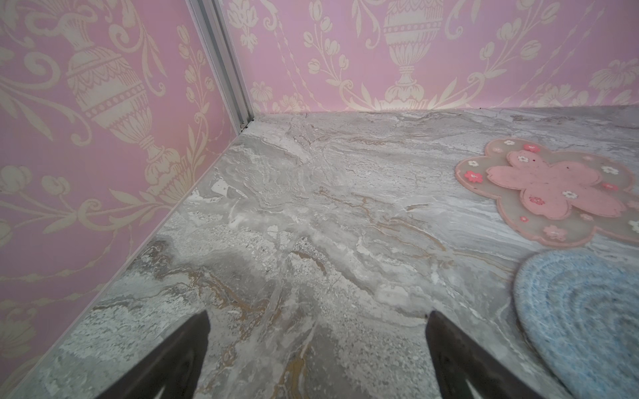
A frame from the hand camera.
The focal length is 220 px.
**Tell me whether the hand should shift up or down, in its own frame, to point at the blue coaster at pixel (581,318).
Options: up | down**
down

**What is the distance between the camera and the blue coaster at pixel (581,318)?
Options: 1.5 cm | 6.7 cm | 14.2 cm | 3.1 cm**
14.2 cm

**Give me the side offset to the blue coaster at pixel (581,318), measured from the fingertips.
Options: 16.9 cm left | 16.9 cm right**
16.9 cm right

